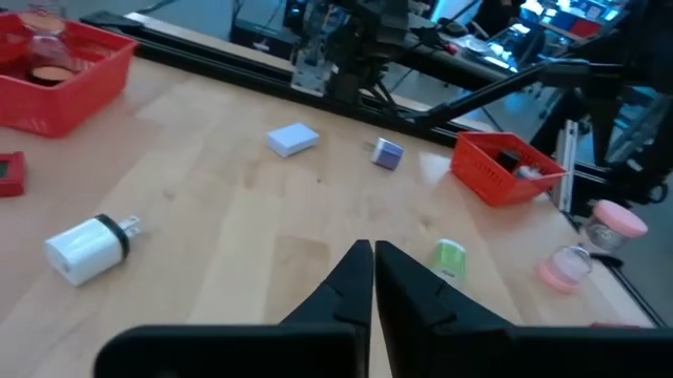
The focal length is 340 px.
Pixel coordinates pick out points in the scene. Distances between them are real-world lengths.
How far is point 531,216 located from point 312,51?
474 mm

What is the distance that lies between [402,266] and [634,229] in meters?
0.345

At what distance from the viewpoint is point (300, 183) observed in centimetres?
36.7

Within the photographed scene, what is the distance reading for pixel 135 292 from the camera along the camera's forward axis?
220mm

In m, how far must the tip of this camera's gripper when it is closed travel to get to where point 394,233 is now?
0.248

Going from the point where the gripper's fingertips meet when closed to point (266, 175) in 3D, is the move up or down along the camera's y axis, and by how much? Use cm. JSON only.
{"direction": "up", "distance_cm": 3.7}

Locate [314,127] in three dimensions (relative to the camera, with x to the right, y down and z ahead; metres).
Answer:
(-0.034, -0.092, 0.479)

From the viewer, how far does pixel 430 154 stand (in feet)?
1.729

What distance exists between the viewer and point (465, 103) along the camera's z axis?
0.535m

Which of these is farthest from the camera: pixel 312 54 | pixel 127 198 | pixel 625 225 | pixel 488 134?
pixel 312 54

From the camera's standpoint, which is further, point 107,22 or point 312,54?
point 312,54

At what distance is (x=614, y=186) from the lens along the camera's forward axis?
0.663m

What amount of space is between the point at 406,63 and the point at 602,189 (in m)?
0.511

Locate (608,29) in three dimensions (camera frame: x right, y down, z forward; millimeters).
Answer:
(380, -230, 477)

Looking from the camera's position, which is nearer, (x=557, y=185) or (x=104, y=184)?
(x=104, y=184)

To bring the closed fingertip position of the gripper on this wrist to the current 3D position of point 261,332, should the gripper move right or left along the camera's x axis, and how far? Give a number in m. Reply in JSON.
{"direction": "left", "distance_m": 0.018}

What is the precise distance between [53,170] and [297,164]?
0.724 ft

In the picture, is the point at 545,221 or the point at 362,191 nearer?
the point at 362,191

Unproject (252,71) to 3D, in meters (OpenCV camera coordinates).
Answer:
(-0.133, -0.187, 0.524)

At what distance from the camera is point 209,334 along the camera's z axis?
0.036 metres

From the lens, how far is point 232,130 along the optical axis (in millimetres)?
405

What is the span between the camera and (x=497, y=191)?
1.465 ft

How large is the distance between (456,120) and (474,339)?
658 millimetres

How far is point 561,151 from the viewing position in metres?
0.550

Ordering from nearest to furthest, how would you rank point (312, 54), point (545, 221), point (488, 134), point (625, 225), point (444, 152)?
point (625, 225) → point (545, 221) → point (488, 134) → point (444, 152) → point (312, 54)

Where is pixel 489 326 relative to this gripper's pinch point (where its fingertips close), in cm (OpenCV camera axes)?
(1.5, 0.3, -5.2)

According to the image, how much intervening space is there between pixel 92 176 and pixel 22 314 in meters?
0.127
